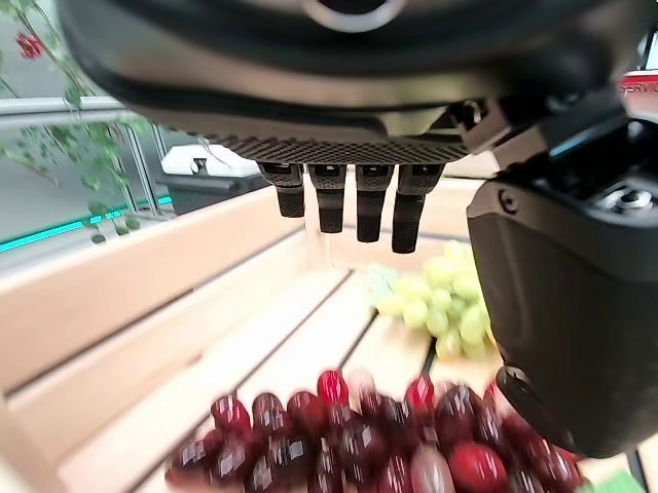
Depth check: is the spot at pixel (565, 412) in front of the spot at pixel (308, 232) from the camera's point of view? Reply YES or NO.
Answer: YES.
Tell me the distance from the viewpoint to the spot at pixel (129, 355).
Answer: 0.239m.
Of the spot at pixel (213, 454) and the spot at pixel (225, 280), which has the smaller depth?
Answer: The spot at pixel (213, 454).
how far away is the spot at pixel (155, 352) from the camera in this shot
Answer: 0.255m.
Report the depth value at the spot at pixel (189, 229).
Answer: 0.285m.
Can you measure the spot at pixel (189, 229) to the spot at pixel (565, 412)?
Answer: 0.293m.
